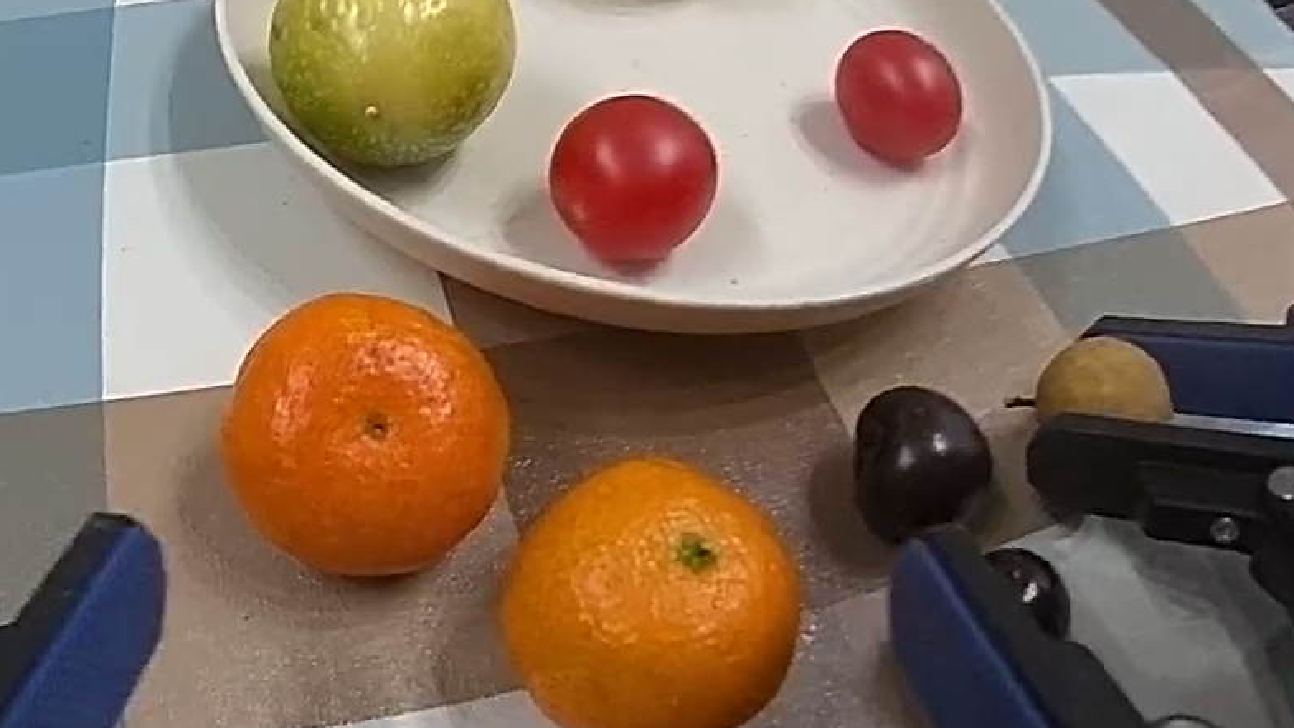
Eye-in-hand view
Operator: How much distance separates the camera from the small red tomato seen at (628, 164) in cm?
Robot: Roughly 20.5 cm from the viewpoint.
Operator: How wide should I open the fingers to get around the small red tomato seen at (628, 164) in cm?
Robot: roughly 3.4 cm
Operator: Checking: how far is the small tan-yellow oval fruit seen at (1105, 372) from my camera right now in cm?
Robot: Depth: 18.1 cm.
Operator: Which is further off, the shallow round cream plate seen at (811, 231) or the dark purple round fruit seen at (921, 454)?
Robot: The shallow round cream plate.
